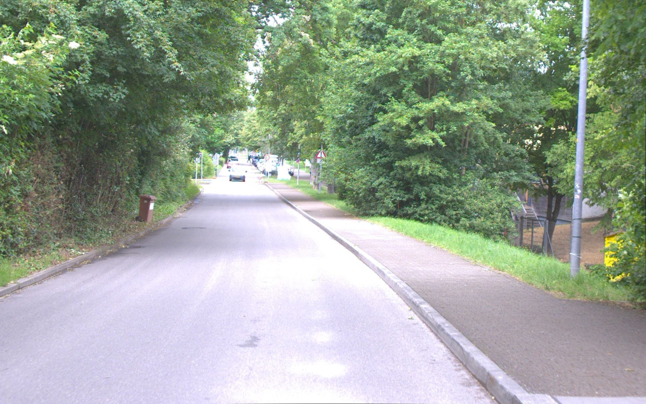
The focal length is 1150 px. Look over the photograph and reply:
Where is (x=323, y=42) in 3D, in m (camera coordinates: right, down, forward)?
(0.16, -8.73, 65.25)

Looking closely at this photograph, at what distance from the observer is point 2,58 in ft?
59.5

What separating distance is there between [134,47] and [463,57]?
2044cm

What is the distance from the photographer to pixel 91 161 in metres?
27.1

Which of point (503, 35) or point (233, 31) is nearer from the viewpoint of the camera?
point (233, 31)

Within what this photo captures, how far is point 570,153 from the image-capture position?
1772 inches

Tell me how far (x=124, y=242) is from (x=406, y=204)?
17869 mm

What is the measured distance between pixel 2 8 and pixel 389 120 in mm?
24491

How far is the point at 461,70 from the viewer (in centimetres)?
5097

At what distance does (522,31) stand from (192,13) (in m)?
23.5

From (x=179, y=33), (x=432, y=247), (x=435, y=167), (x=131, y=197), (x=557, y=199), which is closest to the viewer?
(x=179, y=33)

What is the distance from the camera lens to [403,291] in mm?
16875

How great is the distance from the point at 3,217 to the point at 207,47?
25.6 ft

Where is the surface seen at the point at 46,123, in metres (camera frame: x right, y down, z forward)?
(-4.70, -1.27, 19.74)

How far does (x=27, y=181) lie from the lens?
779 inches

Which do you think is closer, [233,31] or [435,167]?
[233,31]

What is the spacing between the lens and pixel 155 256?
2567 cm

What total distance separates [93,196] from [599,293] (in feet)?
50.0

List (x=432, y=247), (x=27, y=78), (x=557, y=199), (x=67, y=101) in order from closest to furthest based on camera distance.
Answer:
1. (x=27, y=78)
2. (x=67, y=101)
3. (x=432, y=247)
4. (x=557, y=199)

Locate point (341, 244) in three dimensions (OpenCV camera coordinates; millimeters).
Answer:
(539, 1243, 31095)

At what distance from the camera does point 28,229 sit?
19938 millimetres

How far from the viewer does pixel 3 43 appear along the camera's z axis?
19.7 meters

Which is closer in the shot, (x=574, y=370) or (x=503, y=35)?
(x=574, y=370)
